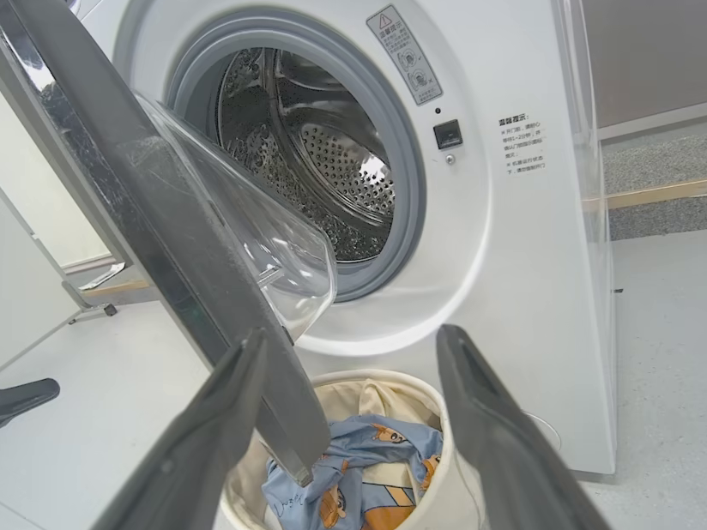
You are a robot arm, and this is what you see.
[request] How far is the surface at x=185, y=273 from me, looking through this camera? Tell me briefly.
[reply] The surface at x=185, y=273 sits about 191 mm away.
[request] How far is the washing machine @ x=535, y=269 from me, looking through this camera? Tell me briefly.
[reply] The washing machine @ x=535, y=269 sits about 403 mm away.
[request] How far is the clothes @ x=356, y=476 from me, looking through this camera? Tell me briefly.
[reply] The clothes @ x=356, y=476 sits about 477 mm away.
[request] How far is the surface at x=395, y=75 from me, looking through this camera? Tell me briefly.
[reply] The surface at x=395, y=75 sits about 378 mm away.
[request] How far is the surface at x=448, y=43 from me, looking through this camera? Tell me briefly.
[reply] The surface at x=448, y=43 sits about 330 mm away.
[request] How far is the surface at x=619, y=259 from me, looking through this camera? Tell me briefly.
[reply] The surface at x=619, y=259 sits about 902 mm away.
